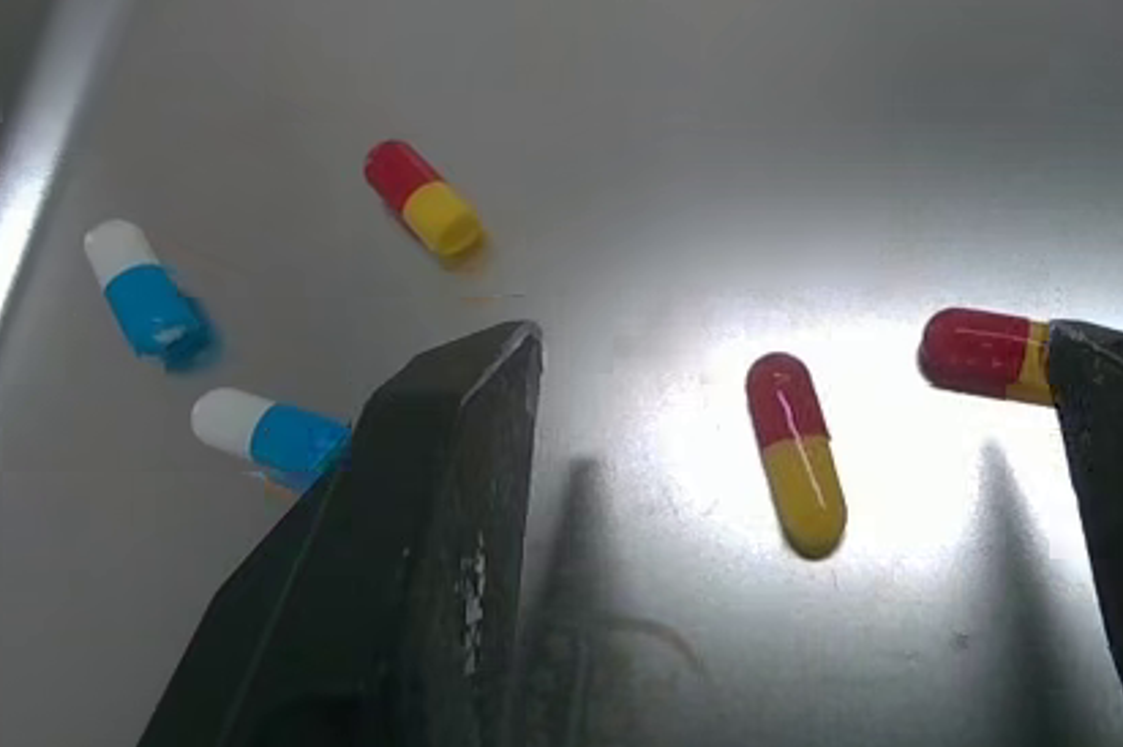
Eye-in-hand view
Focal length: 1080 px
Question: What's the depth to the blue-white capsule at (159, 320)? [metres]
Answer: About 0.126 metres

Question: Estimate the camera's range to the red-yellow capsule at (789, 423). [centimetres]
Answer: About 11.9 centimetres

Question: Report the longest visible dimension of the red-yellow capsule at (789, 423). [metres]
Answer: About 0.023 metres

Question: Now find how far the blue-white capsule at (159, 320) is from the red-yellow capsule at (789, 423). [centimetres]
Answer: About 7.5 centimetres

